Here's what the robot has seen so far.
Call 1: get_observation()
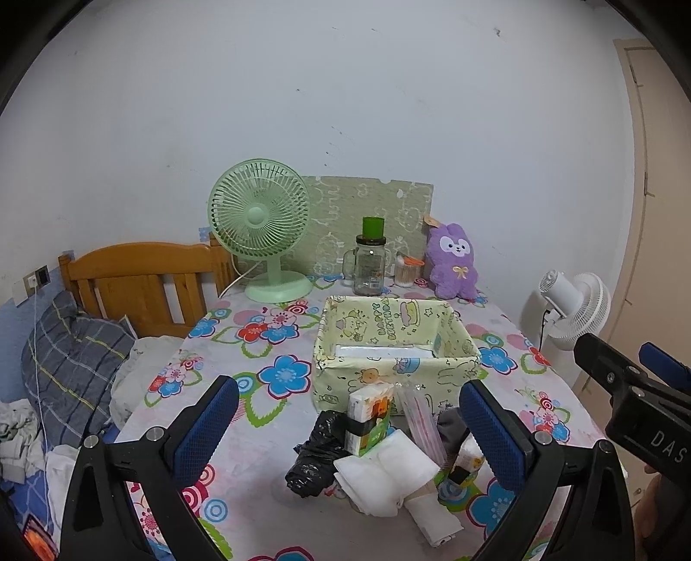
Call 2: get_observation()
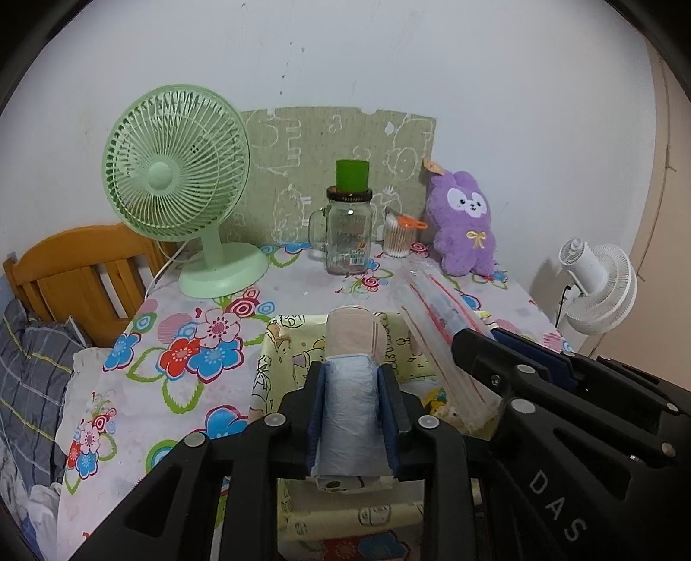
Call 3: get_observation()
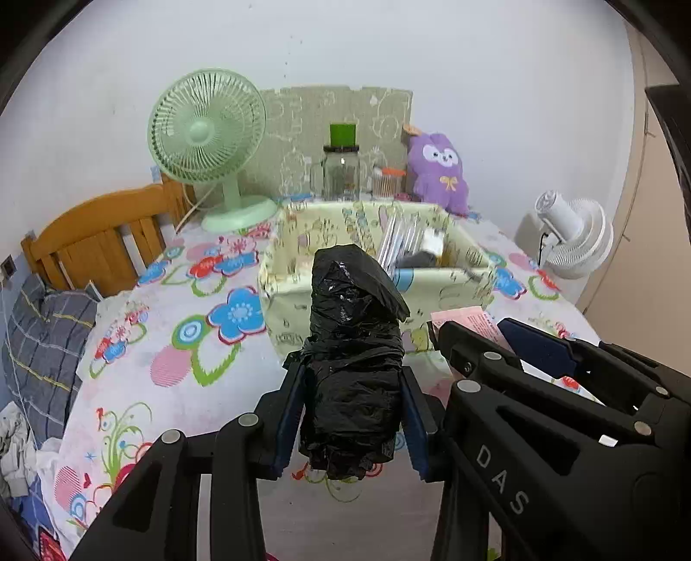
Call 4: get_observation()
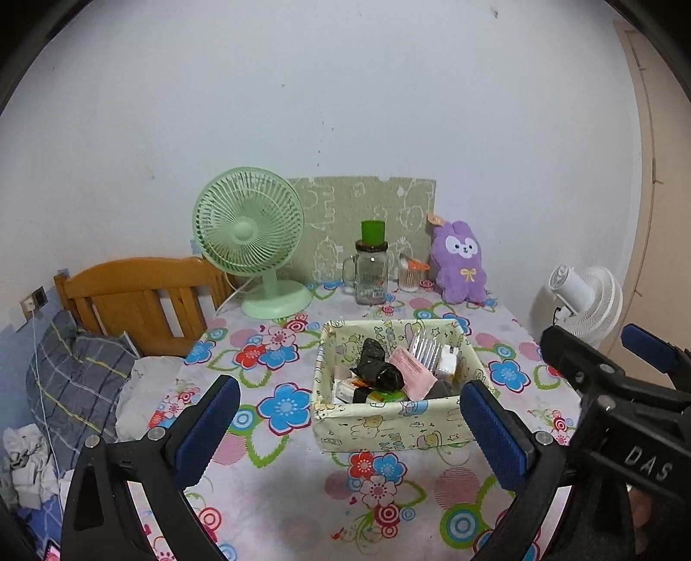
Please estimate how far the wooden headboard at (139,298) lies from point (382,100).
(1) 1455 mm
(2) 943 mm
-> 2
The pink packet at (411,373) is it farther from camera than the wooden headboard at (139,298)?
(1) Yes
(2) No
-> 2
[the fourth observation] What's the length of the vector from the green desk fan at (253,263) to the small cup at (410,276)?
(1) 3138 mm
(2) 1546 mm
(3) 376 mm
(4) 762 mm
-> 3
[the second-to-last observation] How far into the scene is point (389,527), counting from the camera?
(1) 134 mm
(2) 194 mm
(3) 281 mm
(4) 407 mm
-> 1
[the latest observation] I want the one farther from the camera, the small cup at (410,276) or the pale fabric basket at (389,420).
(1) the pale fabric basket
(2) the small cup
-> 2
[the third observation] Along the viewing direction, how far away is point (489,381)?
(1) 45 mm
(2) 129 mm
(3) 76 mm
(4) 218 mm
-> 3
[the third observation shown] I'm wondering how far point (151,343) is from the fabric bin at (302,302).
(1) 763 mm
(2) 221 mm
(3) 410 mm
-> 2
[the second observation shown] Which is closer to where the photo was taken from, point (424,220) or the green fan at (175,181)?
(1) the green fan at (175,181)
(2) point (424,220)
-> 1
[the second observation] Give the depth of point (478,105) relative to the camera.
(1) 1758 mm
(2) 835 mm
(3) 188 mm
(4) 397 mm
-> 4
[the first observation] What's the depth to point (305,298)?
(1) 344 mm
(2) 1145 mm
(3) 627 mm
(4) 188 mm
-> 3
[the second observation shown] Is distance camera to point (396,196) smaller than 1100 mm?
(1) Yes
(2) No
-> 1
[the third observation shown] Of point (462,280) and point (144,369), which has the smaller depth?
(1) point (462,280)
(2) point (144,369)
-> 1
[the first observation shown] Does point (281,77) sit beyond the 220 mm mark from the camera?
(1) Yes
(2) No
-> 1
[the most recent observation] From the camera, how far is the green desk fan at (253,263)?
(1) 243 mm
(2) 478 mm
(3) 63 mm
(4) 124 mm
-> 2
